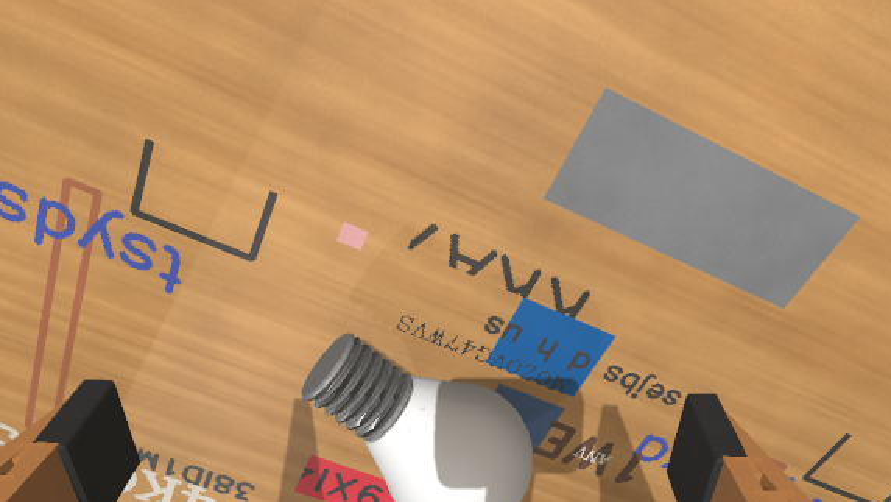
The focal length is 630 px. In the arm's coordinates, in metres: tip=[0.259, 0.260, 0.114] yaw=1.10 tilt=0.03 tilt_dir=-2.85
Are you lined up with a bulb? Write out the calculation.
Bulb: pixel (429, 438)
Going straight down, the gripper lands at: (438, 215)
Offset right in the picture ≈ 0.000 m
Offset up in the picture ≈ -0.056 m
Picture right, in the arm's axes = (cos(yaw), sin(yaw)) = (cos(1.10), sin(1.10)) = (0.454, 0.891)
Picture up, in the arm's axes = (-sin(yaw), cos(yaw)) = (-0.891, 0.454)
Move = offset right × picture right + offset up × picture up = 0.000 × (0.454, 0.891) + (-0.056) × (-0.891, 0.454) = (0.050, -0.025) m
Goal = tip + move = (0.259, 0.260) + (0.050, -0.025) = (0.309, 0.235) m
Length of the move = √(0.050² + (-0.025)²) = 0.056 m
Lined up (within 0.02 m)? 0.056 ≥ 0.02, so no
